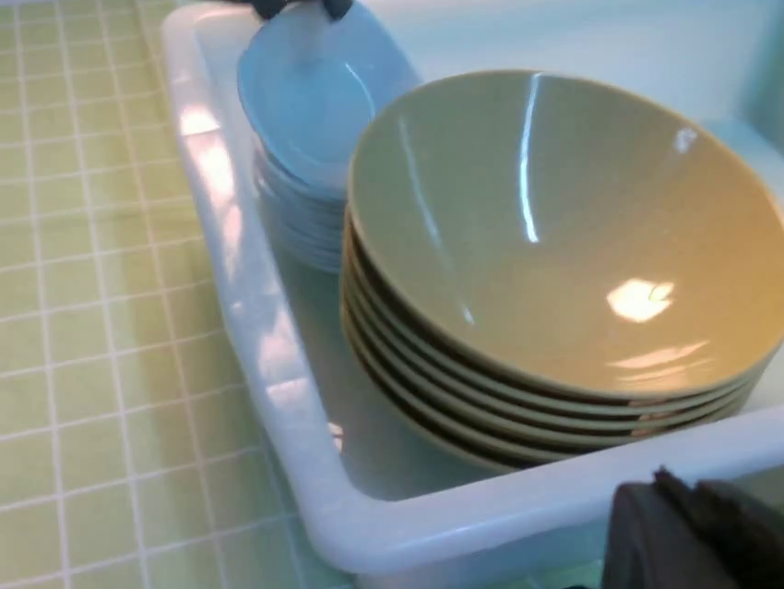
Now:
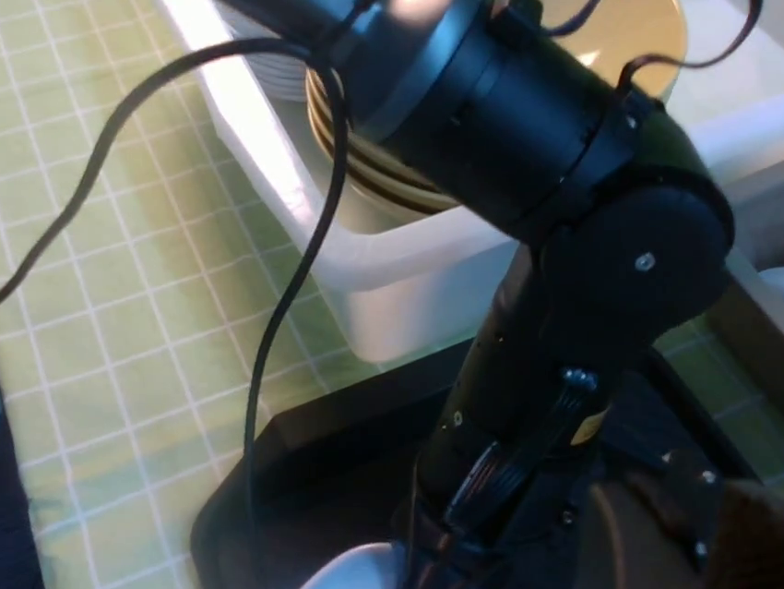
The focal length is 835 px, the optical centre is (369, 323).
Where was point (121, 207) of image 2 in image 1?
[121, 369]
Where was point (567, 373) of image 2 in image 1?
moved
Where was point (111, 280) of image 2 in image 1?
[91, 459]
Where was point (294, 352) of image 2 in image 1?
[289, 583]
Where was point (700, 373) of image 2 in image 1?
out of view
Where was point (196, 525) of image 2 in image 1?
out of view
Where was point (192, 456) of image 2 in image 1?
out of view
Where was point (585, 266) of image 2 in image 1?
out of view
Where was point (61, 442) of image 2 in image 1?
out of view
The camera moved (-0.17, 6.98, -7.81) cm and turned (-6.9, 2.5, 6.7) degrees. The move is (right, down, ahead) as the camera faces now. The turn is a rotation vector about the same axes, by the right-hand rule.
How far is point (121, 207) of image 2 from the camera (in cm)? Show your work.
In image 1: (121, 369)
Lens distortion: small
With the camera's turn undone = (121, 369) rotated by (6.9, -2.5, -6.7) degrees = (83, 300)
Parallax in y = 300 - 207 = 93 px
Pixels from centre = 300 - 323 = -23 px
Depth = (focal length * move down - pixels from centre * move ahead) / parallax = (835 * 6.98 - (-23) * (-7.81)) / 93 = (5828.3 - 179.63) / 93 = 5648.67 / 93 = 60.7 cm
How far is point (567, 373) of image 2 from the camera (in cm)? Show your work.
In image 1: it moved, so can't triangulate
Depth by eye ~ 30.1 cm
